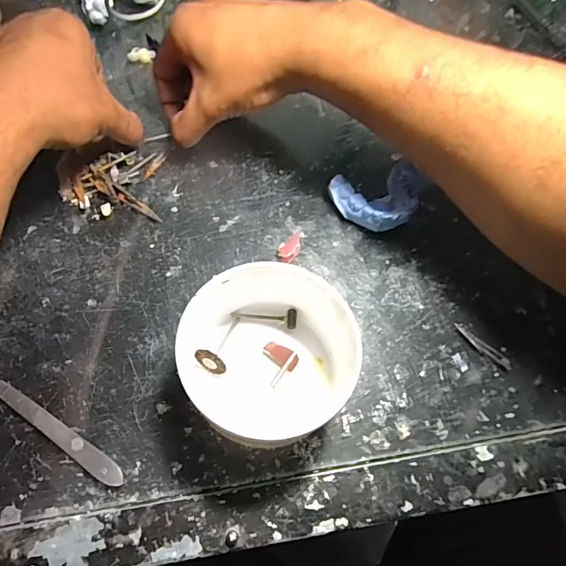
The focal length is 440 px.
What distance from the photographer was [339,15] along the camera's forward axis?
0.253 m

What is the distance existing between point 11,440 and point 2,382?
0.120 feet

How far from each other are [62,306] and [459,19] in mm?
417

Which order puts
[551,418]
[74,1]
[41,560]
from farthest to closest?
[74,1]
[551,418]
[41,560]

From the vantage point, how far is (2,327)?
0.873ft

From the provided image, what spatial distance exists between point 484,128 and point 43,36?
0.242 metres

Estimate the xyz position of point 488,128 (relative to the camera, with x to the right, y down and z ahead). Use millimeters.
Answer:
(96, -72, 222)

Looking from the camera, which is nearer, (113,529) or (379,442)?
(113,529)

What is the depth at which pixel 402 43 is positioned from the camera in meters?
0.240

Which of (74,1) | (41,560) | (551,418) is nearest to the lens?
(41,560)

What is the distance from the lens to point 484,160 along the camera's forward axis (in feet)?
0.743

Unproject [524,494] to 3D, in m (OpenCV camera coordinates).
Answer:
(0.137, 0.122, 0.253)

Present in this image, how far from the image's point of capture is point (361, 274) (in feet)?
1.004

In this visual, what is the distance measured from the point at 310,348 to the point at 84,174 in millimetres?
208

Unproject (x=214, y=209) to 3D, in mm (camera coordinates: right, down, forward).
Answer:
(-51, -53, 320)

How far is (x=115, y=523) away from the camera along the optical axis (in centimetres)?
22.7

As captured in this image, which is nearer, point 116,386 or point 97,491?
point 97,491

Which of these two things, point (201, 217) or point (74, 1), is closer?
point (201, 217)

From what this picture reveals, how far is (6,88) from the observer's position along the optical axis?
21.9 centimetres

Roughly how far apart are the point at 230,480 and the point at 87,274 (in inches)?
6.50

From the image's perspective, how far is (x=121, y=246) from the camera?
0.984ft

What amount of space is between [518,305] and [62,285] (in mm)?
307

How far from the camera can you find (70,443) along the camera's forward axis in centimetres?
23.7
